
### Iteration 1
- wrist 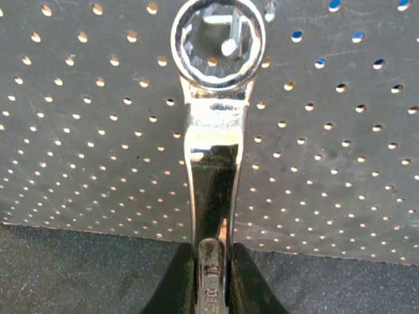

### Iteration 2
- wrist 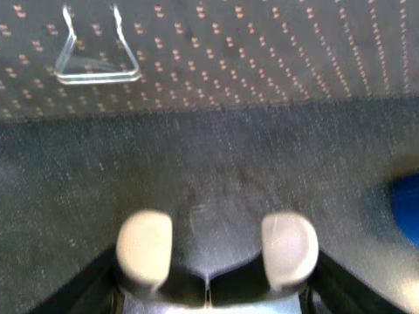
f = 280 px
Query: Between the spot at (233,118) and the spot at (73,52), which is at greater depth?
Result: the spot at (233,118)
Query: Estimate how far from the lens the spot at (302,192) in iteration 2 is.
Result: 281 mm
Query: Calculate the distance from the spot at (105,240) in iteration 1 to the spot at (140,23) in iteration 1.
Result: 249 mm
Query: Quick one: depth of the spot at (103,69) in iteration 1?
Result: 152 mm
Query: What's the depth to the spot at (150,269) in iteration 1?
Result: 286 mm
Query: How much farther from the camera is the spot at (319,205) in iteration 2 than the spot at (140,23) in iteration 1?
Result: 151 mm
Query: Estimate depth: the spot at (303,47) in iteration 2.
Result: 244 mm
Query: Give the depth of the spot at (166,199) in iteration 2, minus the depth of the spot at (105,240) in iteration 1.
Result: -56 mm
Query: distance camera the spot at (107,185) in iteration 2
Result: 245 mm
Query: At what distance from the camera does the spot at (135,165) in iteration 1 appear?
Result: 212 mm
